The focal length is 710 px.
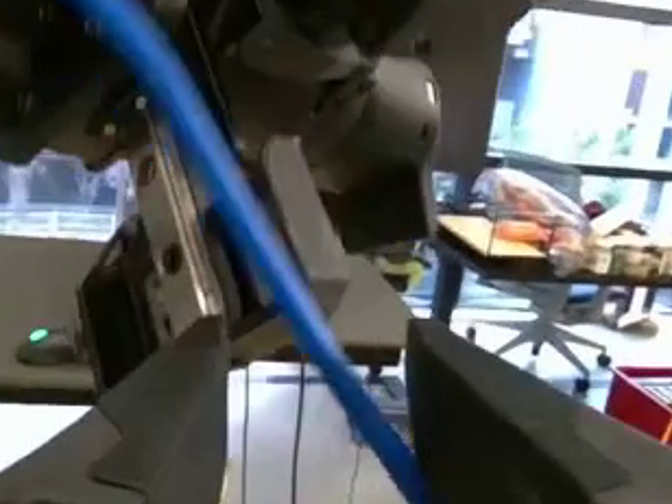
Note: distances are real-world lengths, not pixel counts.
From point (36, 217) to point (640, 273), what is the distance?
2530 mm

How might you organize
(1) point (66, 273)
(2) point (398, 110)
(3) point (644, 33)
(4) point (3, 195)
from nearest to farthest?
(2) point (398, 110) < (1) point (66, 273) < (4) point (3, 195) < (3) point (644, 33)

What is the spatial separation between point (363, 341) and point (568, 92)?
10.676 feet

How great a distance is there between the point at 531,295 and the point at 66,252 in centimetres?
265.0

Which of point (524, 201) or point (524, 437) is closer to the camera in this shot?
point (524, 437)

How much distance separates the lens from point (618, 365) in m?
3.16

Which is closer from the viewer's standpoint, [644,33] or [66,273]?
[66,273]

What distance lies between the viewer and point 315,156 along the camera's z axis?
213 mm

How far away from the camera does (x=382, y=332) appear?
103.9 centimetres

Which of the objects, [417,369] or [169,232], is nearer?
[417,369]

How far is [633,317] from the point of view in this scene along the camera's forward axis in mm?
4045

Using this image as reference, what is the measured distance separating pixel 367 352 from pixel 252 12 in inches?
34.51

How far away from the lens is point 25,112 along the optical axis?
0.14m

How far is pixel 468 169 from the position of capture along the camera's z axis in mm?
3597

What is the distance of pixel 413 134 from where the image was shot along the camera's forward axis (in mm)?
237

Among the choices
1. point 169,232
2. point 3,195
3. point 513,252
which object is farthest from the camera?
point 3,195

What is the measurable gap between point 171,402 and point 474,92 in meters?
3.60

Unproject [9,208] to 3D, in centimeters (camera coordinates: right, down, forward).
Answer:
(-153.7, -20.4, 315.1)

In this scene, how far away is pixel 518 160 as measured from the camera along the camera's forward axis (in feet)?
11.70

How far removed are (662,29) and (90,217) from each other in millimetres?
3144

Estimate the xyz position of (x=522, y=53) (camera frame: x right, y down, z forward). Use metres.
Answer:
(0.948, -1.030, 3.739)

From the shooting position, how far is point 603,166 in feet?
13.19

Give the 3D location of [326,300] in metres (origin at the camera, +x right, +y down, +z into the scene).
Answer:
(-0.002, 0.008, 0.125)
